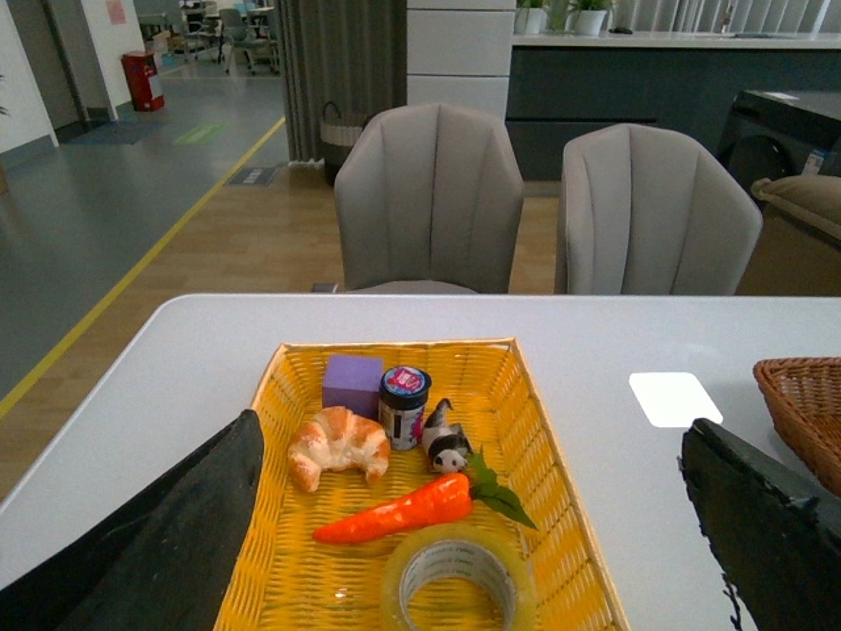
To grasp the basket near 293,581, the jaws have to slide left.
Relative to where the jaws point in the wrist view, the tape is 28.4 cm down.
Relative to the camera, the basket near 293,581 sits at a depth of 41.1 cm.
Depth-wise, along the approach, the tape lies in front of the fingers by 18.3 cm.
